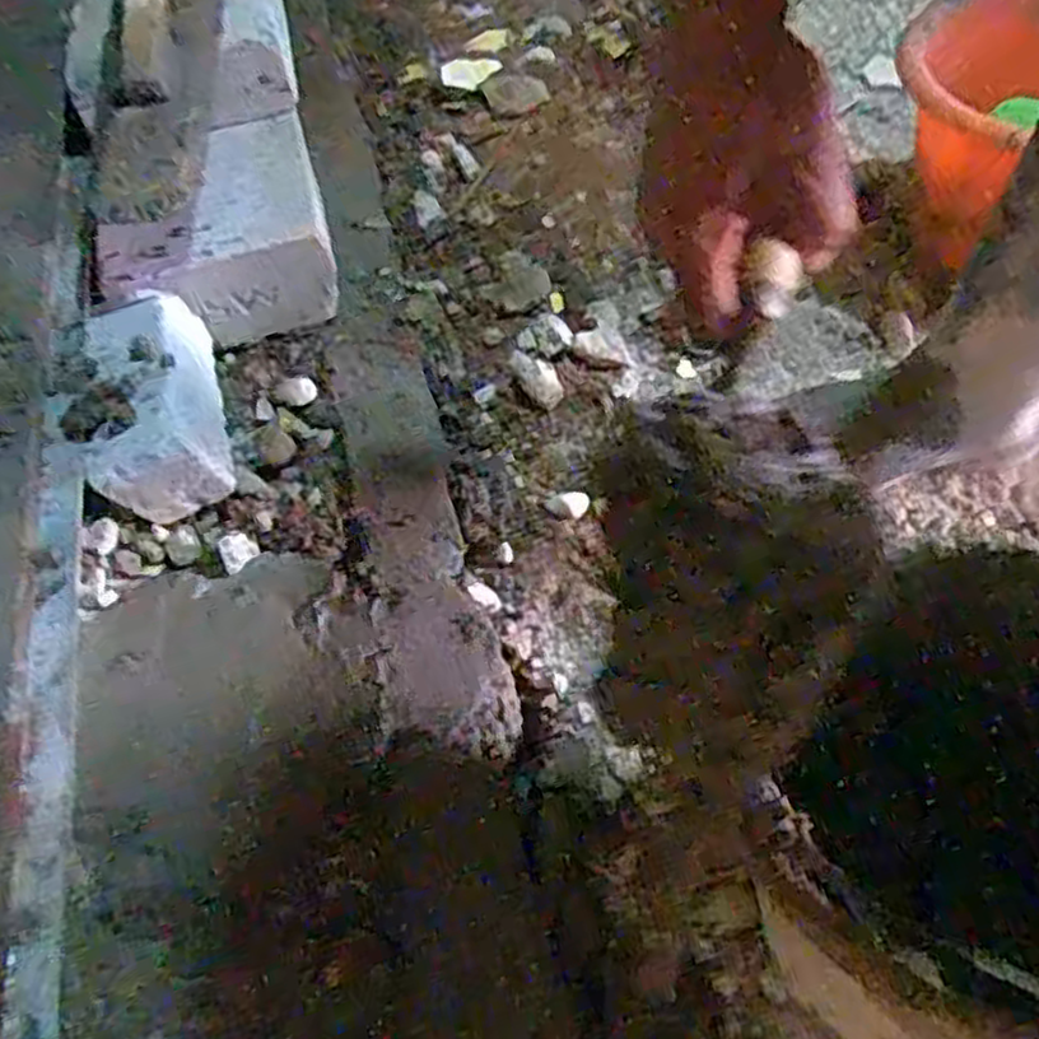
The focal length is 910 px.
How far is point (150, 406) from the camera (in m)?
0.680
